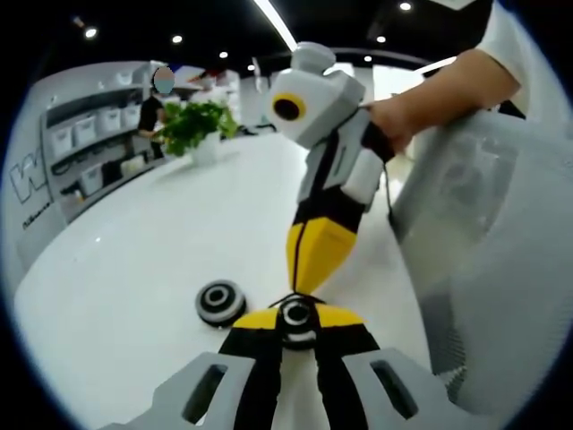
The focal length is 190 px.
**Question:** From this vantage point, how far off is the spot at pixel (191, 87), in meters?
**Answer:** Approx. 2.226 m

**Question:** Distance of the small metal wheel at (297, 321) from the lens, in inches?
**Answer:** Approx. 4.6 in

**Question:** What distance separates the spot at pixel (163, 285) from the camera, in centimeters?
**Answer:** Approx. 16.9 cm

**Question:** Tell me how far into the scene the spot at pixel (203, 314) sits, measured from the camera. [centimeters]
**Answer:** Approx. 12.3 cm

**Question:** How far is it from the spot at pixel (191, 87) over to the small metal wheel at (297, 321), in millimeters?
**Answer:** Approx. 3504 mm

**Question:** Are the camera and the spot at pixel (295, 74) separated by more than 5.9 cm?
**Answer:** Yes

